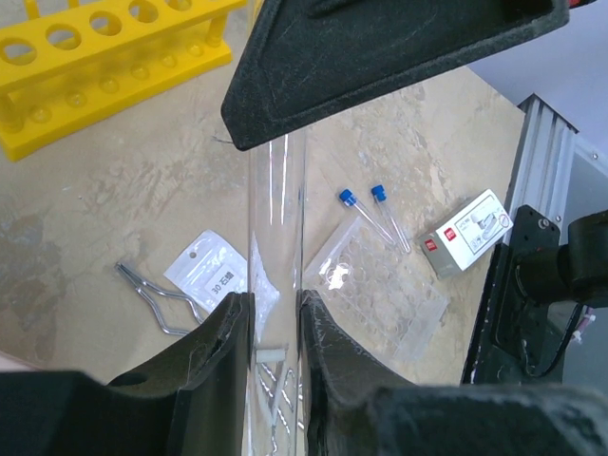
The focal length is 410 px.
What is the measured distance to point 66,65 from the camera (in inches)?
10.91

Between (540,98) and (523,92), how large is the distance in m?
0.03

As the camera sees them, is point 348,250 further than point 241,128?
Yes

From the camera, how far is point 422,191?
49.5 centimetres

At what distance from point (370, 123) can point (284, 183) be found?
1.306ft

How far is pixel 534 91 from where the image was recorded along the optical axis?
2.044ft

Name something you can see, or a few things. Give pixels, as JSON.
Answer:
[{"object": "clear glass tube", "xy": [277, 218]}]

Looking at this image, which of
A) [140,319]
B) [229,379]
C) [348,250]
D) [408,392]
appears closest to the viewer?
[408,392]

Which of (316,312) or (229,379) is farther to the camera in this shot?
(316,312)

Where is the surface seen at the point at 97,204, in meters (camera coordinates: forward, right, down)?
(0.344, -0.177, -0.020)

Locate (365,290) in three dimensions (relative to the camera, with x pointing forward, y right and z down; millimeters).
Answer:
(424, 63, 65)

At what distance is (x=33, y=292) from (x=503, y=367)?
1.531ft

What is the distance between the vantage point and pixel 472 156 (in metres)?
0.55

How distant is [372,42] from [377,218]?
0.37 m

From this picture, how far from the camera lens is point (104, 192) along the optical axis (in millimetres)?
350

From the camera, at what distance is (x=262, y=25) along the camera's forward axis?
96 mm

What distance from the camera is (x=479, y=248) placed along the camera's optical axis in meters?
0.46

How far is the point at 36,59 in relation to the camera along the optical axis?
10.57 inches
